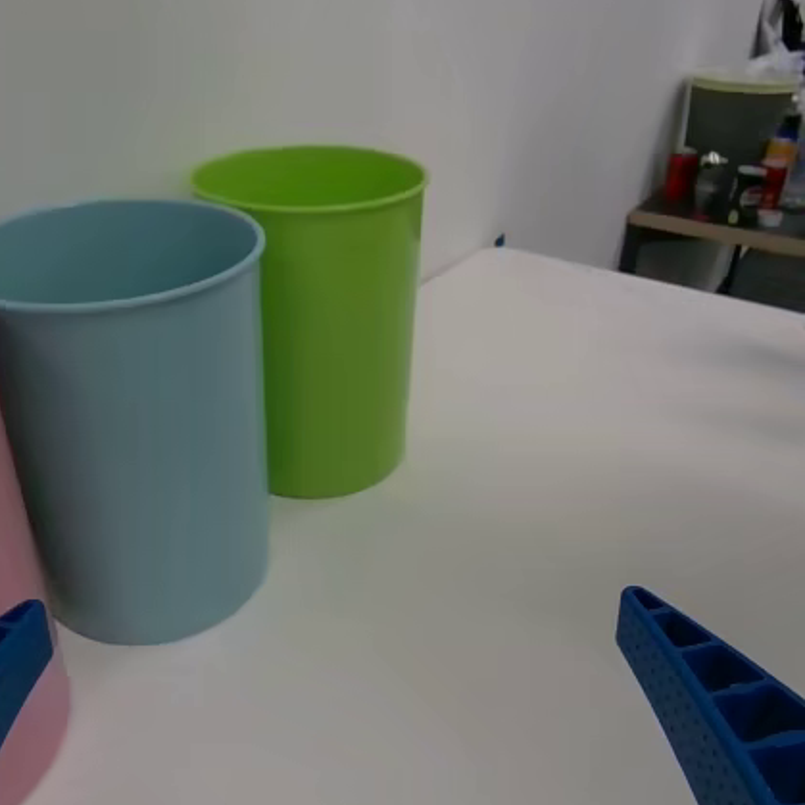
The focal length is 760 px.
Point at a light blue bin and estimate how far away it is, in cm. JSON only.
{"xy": [135, 419], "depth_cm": 36.7}
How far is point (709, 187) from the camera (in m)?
1.543
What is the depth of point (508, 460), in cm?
61.3
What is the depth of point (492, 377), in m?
0.729
